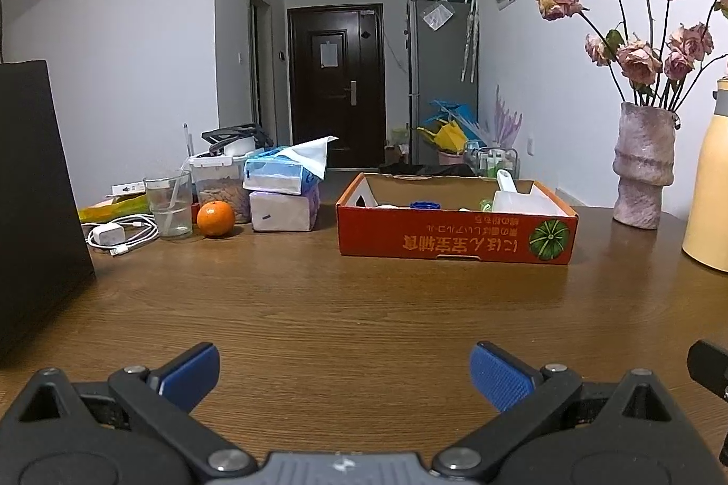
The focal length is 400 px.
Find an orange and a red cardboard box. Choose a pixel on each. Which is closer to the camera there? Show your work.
Orange: at (215, 218), depth ≈ 61.2 cm
Red cardboard box: at (456, 234), depth ≈ 49.8 cm
Depths: 49.8 < 61.2
Answer: red cardboard box
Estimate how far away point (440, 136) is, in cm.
274.5
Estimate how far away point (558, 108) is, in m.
1.51
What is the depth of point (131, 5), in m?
2.34
